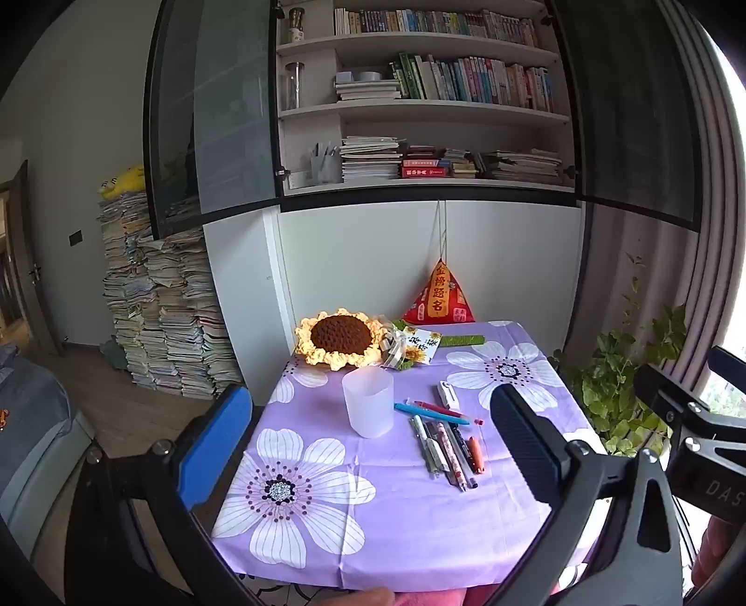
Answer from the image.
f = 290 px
### Comparing the crocheted sunflower with the translucent white cup, which is smaller in real life?
The translucent white cup

### What is the camera-frame offset (left/right, up/down, forward/back) of the crocheted sunflower located at (338, 339) relative to the blue pen located at (408, 409)?
Left: 13.4 cm; up: 10.7 cm; forward: 12.1 cm

